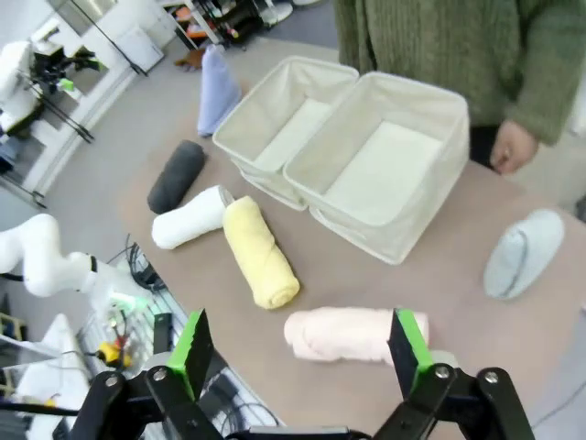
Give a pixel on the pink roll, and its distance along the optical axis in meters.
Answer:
[352,333], 0.458 meters

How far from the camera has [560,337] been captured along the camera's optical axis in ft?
1.262

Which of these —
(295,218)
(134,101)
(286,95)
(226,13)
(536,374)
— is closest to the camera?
(536,374)

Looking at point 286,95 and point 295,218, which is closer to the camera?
point 295,218

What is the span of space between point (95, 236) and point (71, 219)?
634 millimetres

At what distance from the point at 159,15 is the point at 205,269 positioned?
400.1 cm

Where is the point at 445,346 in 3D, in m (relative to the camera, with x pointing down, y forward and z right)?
(0.187, 0.467, 0.241)

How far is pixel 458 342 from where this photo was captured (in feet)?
1.509

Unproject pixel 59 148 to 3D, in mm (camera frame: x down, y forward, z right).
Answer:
(-964, 3284, -2873)

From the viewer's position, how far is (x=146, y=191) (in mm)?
939

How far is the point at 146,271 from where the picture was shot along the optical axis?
962 millimetres

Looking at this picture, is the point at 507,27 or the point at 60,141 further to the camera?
the point at 60,141

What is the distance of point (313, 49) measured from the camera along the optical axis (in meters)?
2.361

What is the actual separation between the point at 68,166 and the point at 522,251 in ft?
14.348

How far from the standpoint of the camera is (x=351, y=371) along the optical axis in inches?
20.10

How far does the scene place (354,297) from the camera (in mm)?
563

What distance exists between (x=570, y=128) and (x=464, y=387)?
6.814 ft

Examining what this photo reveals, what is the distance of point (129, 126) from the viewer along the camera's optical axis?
2991 millimetres
